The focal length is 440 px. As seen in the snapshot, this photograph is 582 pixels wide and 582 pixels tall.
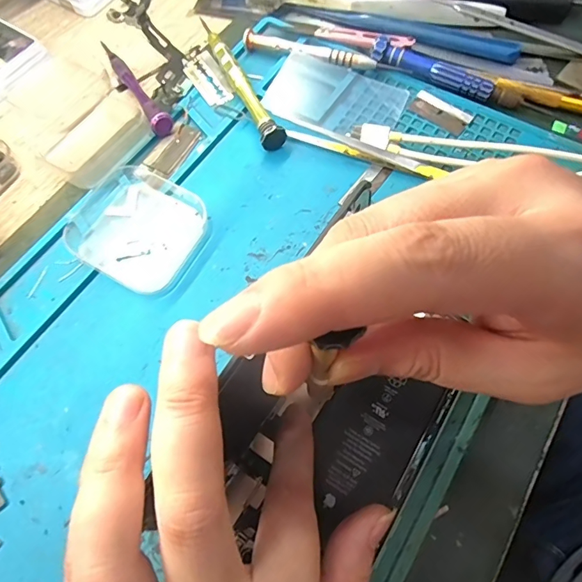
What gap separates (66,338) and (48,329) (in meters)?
0.01

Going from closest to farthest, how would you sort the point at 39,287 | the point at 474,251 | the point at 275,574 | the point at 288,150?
1. the point at 474,251
2. the point at 275,574
3. the point at 39,287
4. the point at 288,150

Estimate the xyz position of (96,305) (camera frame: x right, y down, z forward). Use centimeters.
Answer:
(-10.4, 0.8, 23.6)

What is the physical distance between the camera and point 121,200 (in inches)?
10.05

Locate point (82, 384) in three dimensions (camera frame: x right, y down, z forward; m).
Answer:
(-0.104, 0.047, 0.219)

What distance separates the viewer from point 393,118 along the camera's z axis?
283 mm

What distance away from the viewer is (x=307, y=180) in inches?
10.51

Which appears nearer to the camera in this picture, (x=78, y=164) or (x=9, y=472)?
(x=9, y=472)

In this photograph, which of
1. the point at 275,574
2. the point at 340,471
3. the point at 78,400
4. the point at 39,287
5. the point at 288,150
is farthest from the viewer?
the point at 288,150

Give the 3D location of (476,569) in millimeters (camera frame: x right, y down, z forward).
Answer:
(78, 117, 184)

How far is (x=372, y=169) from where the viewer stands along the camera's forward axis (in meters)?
0.27

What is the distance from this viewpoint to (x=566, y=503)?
0.40 metres

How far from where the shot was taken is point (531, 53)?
0.986 ft

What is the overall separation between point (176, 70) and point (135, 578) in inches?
11.54

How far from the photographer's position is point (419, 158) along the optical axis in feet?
0.86

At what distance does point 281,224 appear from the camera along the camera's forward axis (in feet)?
0.83

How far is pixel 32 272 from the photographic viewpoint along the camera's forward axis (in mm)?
247

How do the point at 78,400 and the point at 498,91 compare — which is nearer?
the point at 78,400

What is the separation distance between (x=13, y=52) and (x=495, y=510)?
0.42 meters

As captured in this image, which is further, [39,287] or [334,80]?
[334,80]

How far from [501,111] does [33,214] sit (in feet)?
0.98

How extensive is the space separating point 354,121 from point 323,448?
0.20 meters

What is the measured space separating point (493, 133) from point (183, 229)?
0.20 metres
